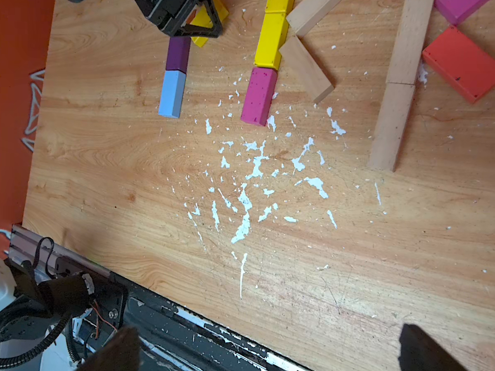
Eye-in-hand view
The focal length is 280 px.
- If you rotated the image a half turn, which side of the red block seen at column 470, row 69 would the light blue block seen at column 172, row 92 be on, left or right?
- right
- If this were one lens of a stereo pair, which would show the smaller disparity between left and right images: the light blue block seen at column 172, row 92 or the red block seen at column 470, row 69?
- the light blue block
- Sweeping your eyes across the image from left to right, which do you reach first, the light blue block seen at column 172, row 92 or the red block seen at column 470, row 69?
- the light blue block
